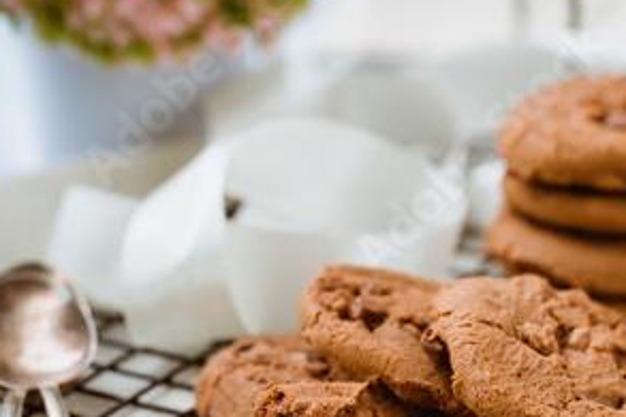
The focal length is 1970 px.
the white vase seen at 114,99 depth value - 0.722 m
